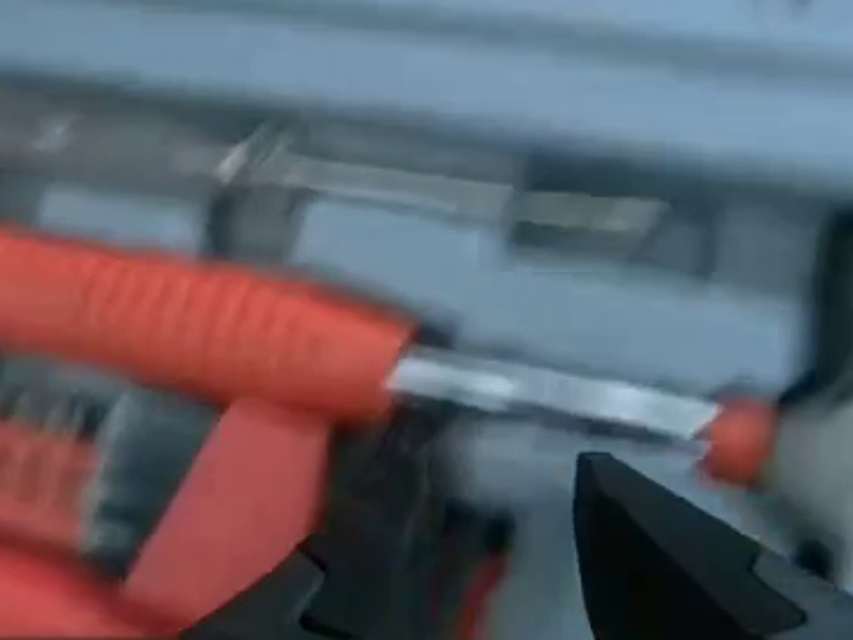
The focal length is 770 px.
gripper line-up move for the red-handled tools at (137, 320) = Left: 0.06 metres / up: 0.02 metres.
